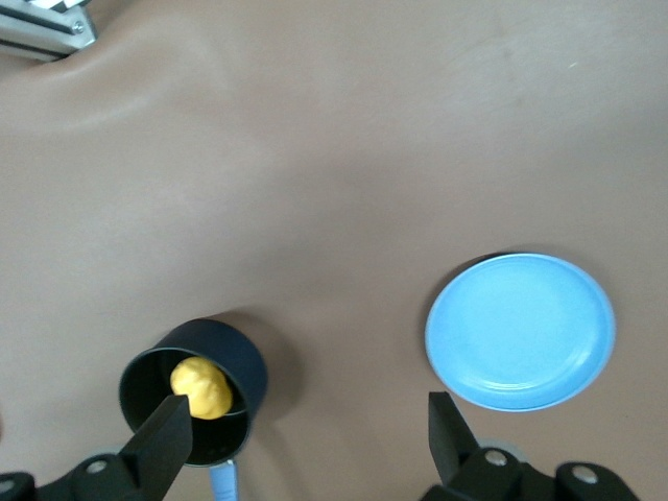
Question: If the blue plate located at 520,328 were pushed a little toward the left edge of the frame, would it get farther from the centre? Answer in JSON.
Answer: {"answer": "no"}

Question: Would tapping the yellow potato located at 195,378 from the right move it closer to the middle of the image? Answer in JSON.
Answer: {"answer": "no"}

